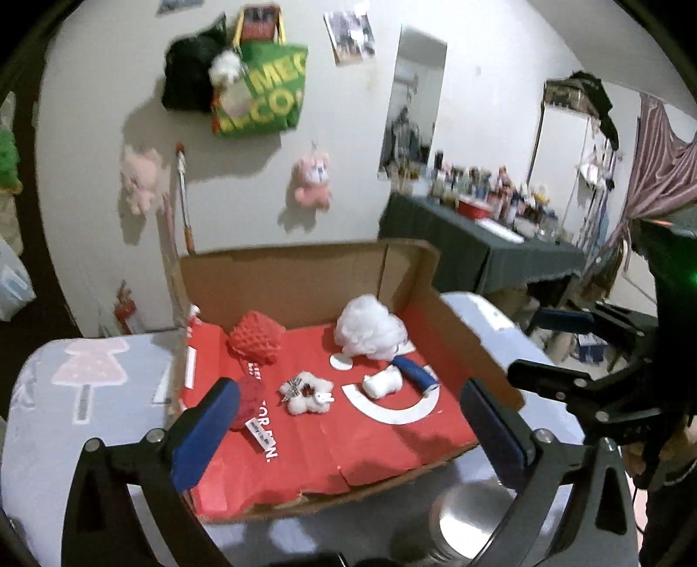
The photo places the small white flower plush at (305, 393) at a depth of 29.3 cm.
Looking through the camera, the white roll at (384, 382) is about 31.2 cm away.
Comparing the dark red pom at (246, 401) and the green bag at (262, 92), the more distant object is the green bag.
